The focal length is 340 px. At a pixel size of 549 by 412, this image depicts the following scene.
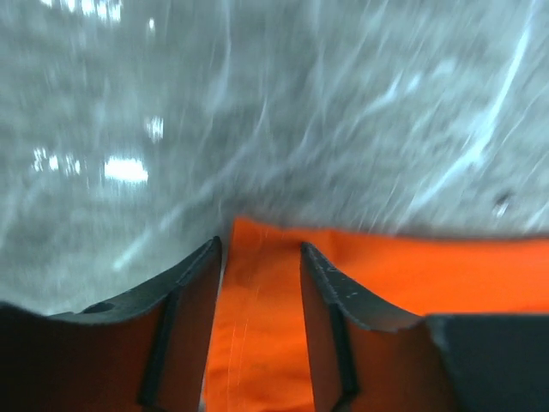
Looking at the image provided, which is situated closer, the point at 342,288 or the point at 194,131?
the point at 342,288

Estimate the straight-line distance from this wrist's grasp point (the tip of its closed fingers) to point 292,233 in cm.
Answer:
1.8

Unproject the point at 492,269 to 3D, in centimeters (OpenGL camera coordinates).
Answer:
(12.4, -3.4, -18.8)

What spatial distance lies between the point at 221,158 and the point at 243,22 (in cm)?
5.0

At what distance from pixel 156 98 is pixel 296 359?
6.26 inches

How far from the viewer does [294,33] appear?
0.394 feet

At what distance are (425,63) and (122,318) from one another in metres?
0.14

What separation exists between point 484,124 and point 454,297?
0.10m

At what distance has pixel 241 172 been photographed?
0.14 m

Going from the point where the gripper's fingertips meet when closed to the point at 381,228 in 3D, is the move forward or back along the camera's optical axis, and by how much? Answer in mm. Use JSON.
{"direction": "forward", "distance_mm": 19}

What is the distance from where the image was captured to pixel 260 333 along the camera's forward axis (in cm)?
18.0

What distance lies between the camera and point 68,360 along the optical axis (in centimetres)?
4.6

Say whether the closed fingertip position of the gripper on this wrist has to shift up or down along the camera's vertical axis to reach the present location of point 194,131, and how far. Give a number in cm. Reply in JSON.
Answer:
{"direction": "up", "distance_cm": 4.7}

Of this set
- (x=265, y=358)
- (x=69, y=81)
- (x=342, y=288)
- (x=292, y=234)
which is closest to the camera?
(x=342, y=288)

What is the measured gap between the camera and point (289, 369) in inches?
7.88

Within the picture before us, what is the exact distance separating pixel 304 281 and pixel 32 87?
11.9 cm

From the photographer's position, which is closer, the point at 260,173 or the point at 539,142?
the point at 260,173

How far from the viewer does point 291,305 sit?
0.17 metres

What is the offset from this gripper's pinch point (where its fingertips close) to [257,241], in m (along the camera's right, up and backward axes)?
(-0.001, 0.002, -0.007)

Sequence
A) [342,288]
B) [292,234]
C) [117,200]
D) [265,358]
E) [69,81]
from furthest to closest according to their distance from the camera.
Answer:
1. [265,358]
2. [292,234]
3. [117,200]
4. [69,81]
5. [342,288]

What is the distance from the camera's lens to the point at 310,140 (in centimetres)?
14.0

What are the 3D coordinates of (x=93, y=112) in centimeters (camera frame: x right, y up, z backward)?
(-6.4, 3.4, -11.9)

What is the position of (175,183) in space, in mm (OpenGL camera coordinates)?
(-40, 10, -137)

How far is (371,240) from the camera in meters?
0.17

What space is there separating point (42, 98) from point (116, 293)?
0.09 m

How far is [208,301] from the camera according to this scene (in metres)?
0.12
